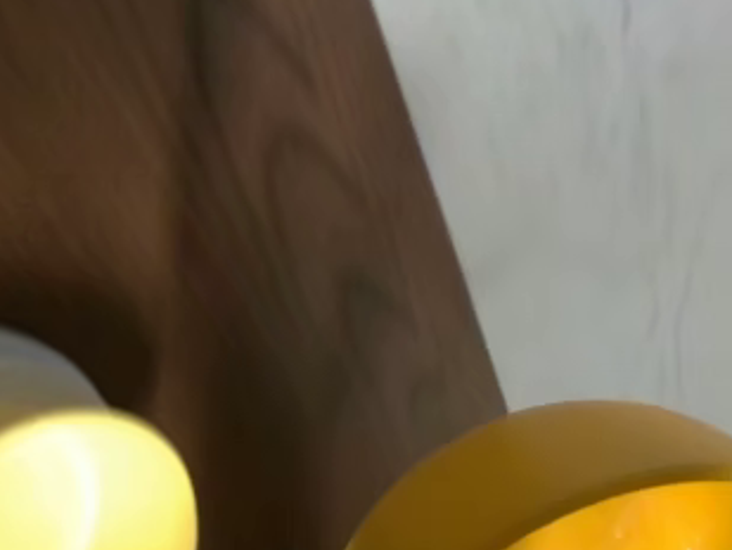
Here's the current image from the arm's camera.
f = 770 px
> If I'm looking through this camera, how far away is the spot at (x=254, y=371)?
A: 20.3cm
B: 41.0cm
B
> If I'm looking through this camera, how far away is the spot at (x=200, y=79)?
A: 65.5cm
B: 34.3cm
B
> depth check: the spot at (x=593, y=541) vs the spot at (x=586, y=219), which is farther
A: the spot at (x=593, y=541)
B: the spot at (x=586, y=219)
B
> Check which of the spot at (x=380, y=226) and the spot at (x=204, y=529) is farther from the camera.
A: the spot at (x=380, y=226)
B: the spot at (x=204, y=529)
A
